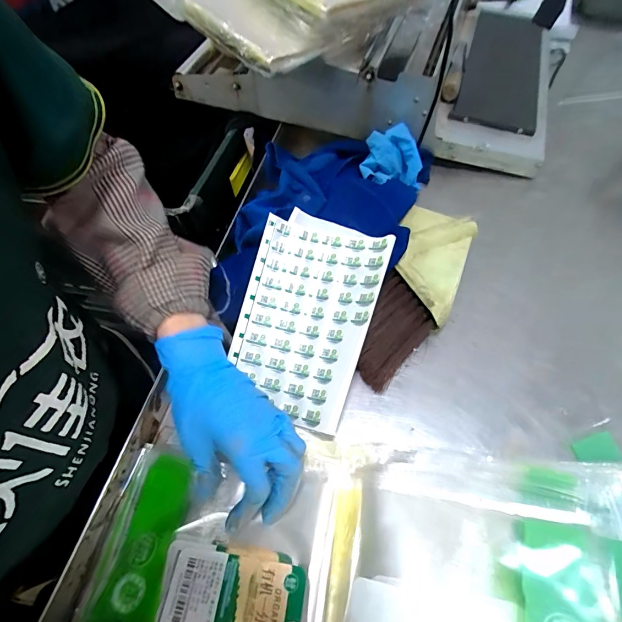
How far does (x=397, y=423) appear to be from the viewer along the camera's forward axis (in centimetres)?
36.5

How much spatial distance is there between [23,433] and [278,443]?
0.557ft

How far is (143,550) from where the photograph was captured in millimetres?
301

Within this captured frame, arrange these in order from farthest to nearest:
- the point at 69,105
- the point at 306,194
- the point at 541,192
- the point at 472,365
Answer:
the point at 541,192 > the point at 306,194 > the point at 472,365 > the point at 69,105

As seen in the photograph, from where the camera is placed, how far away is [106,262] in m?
0.321

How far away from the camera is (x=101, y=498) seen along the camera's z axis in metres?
0.310

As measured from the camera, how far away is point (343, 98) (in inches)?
21.41

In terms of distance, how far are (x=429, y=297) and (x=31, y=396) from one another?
0.353m

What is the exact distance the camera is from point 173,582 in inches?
11.19

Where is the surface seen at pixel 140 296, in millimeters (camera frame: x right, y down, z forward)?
(-139, -11, 302)

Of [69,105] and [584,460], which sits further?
[584,460]

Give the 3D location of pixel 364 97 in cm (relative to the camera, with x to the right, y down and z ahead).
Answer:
(7.8, -31.5, 54.8)

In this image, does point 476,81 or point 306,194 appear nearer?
point 306,194

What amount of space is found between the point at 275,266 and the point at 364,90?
31.8cm

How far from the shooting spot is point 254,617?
26.6 centimetres

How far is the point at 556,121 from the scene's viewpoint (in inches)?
26.70

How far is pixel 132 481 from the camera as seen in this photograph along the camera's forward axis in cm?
34.7

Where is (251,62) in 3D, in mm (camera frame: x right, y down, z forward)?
(-77, -322, 481)

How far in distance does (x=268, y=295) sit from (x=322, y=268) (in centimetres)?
6.6

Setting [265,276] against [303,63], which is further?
[303,63]

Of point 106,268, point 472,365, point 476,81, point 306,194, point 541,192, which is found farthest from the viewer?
point 476,81

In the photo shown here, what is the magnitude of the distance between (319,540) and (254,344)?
0.621 feet

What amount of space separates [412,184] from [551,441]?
367 mm
